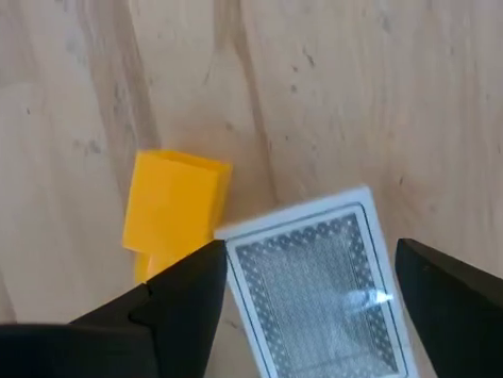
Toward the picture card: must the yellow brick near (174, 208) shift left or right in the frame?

right

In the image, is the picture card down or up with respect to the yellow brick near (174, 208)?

down

